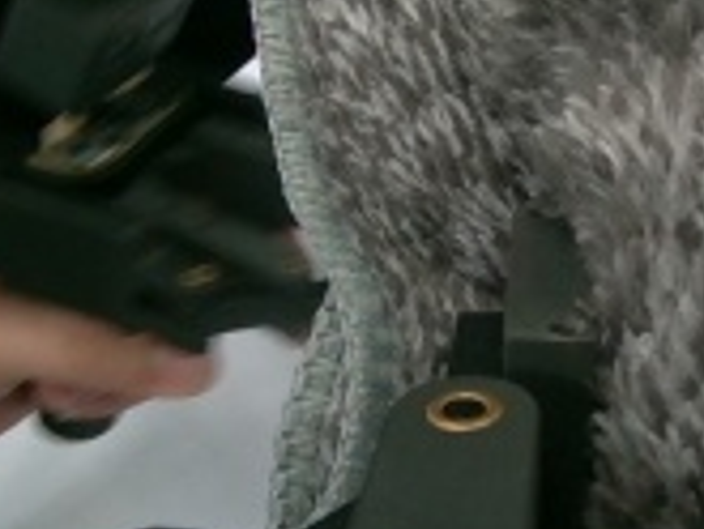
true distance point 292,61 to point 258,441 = 26.8 centimetres
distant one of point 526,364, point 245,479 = point 245,479
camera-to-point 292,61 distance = 13.3 centimetres
